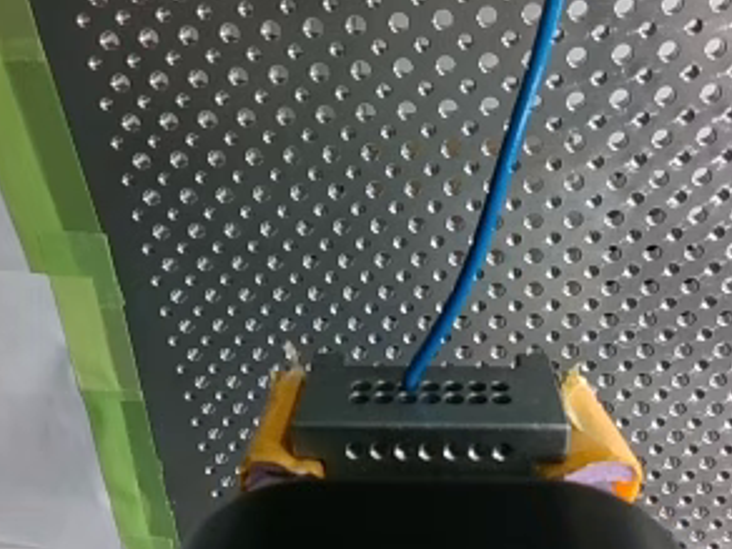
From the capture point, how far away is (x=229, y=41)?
0.364 m

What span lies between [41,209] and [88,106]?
70mm

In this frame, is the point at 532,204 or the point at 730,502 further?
the point at 730,502

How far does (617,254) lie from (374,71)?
154 mm

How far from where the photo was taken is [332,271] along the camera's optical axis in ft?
1.360

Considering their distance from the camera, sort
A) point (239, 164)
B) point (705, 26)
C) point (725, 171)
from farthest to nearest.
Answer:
1. point (239, 164)
2. point (725, 171)
3. point (705, 26)

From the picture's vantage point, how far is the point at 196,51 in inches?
14.55

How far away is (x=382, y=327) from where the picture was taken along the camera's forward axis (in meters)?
0.426

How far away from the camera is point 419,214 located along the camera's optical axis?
1.280 ft

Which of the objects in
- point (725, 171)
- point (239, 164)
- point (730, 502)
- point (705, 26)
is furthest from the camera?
point (730, 502)

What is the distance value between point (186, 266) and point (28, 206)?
0.089 m

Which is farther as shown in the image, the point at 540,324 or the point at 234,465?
the point at 234,465

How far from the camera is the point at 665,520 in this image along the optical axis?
0.460m

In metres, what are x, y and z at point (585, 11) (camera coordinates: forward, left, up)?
(0.332, -0.097, 0.116)

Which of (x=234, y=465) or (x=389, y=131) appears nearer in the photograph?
(x=389, y=131)

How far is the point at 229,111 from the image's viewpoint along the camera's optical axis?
381mm

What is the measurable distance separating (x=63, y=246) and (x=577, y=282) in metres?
0.283

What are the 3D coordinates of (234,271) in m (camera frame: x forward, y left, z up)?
(0.425, 0.073, 0.001)

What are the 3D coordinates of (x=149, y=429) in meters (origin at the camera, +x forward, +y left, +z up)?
(0.491, 0.138, -0.099)

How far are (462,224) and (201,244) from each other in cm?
14.3

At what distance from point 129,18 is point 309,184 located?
113mm

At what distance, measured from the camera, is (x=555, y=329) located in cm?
40.9

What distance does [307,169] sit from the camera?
15.30 inches
